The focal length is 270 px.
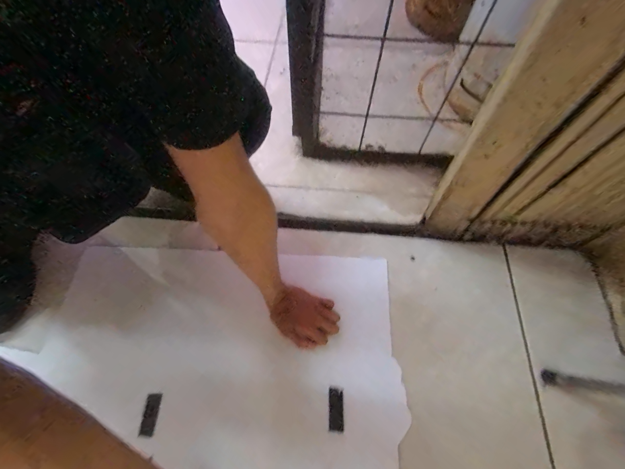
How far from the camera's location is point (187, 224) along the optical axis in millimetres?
586

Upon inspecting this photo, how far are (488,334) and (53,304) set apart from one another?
32.42 inches

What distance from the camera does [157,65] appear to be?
0.388 meters

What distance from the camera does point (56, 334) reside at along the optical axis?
50.4cm

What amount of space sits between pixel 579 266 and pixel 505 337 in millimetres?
226

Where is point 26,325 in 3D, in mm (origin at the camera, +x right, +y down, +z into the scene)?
(-507, 162, 487)

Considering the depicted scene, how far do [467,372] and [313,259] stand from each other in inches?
13.93

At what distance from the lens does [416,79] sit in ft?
2.821

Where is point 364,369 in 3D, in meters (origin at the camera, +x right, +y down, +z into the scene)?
(0.095, 0.249, 0.504)

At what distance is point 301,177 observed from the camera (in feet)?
2.254

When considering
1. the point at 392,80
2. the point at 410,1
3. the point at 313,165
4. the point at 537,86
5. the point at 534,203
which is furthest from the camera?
the point at 410,1

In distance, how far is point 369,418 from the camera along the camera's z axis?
0.471 meters

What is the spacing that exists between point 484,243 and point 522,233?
0.065 meters

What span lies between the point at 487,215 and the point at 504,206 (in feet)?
0.101

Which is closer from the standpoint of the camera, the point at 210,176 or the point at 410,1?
the point at 210,176

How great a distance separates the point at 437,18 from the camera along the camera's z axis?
2.978 ft

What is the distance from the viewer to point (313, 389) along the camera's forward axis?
1.662 feet

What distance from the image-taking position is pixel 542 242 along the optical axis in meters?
0.547

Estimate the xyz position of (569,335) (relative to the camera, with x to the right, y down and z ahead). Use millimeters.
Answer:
(500, 196, 535)

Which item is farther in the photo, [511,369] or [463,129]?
[463,129]

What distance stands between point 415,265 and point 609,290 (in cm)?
37.3

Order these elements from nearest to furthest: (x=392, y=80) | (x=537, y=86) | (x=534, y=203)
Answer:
(x=537, y=86), (x=534, y=203), (x=392, y=80)

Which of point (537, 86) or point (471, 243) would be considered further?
point (471, 243)
